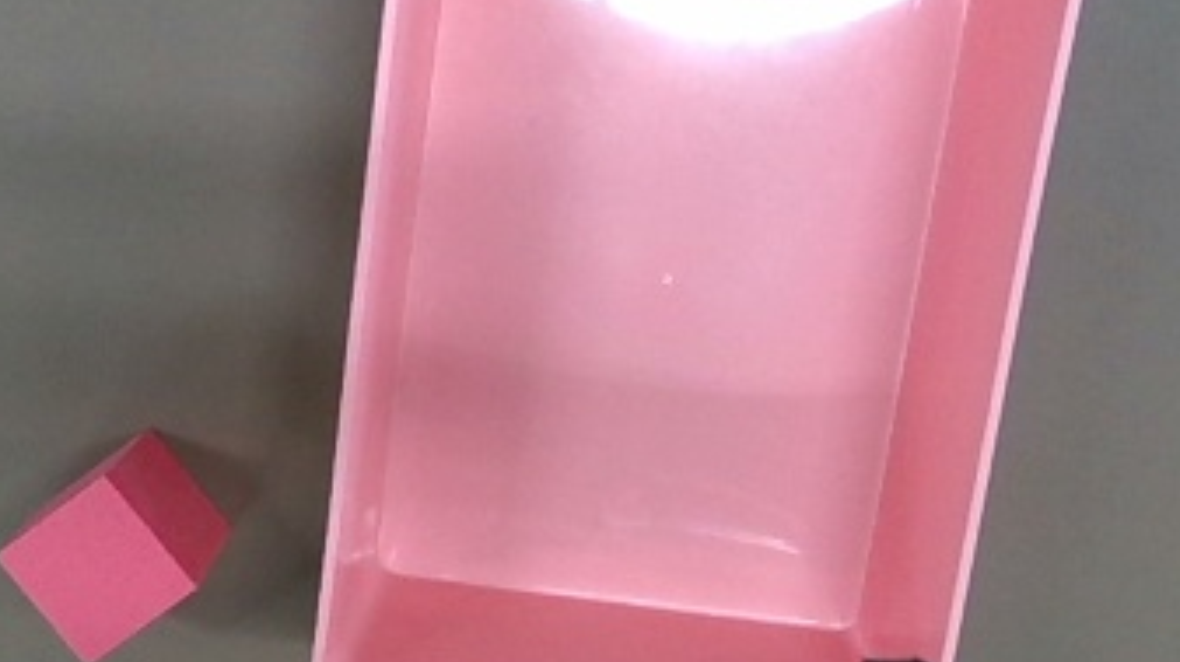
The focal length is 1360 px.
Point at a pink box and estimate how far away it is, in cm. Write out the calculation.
Location: (127, 541)
Opposite edges: (38, 611), (199, 487)
Apparent size = √((199 - 38)² + (611 - 487)²) = 203 px
True size ≈ 8.1 cm
Distance from the camera = focal length × true size / apparent size = 1360 × 8.1 / 203 = 54.3 cm
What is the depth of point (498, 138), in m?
0.58
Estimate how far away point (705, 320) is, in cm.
58.8
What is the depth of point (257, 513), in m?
0.61
